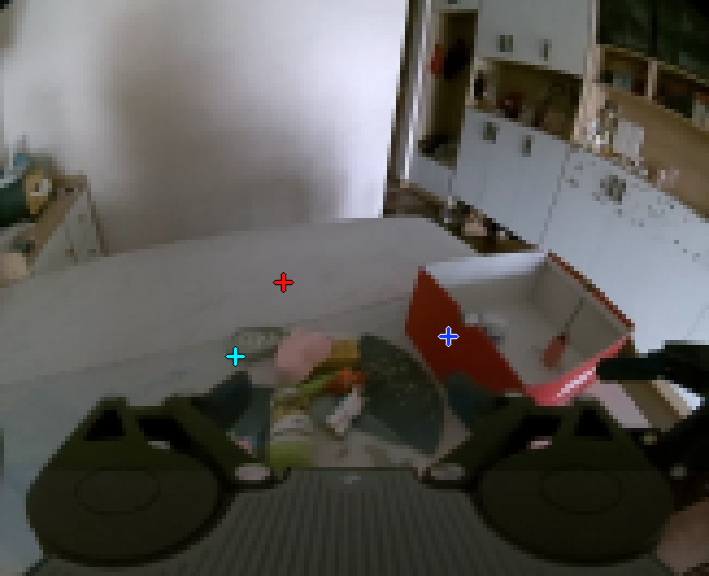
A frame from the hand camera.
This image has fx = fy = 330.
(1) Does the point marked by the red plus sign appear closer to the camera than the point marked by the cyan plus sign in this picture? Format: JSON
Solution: {"answer": false}
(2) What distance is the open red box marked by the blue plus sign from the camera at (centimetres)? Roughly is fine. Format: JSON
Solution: {"answer_cm": 36}
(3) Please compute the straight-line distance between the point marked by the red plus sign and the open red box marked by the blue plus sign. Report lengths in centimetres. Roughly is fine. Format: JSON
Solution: {"answer_cm": 27}
